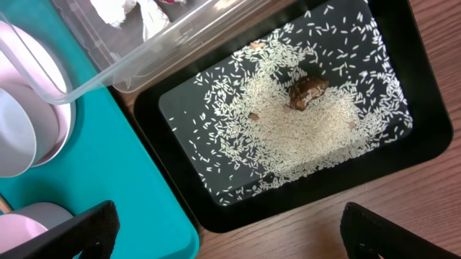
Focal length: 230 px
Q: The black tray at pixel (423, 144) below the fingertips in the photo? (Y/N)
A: N
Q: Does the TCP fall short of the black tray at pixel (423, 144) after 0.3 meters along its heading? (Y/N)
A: N
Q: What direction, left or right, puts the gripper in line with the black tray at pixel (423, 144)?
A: right
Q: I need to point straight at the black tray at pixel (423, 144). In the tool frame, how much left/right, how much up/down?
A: right: 0.198 meters, down: 0.042 meters
